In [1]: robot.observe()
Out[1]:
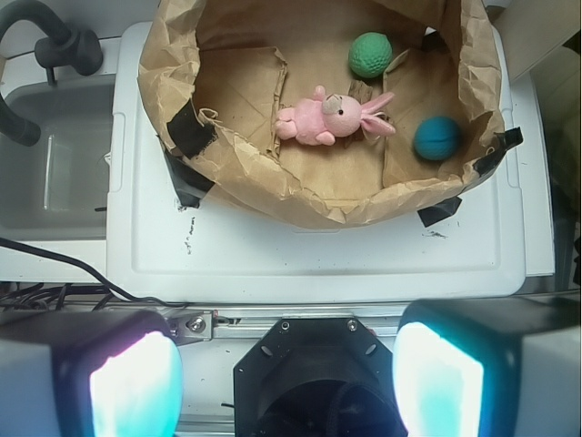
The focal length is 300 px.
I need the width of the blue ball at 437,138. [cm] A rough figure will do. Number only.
4

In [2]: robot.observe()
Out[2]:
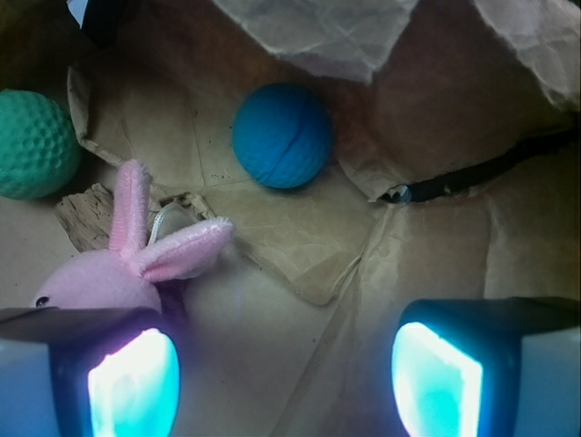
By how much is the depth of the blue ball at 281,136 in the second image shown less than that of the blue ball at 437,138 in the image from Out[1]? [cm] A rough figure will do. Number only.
16

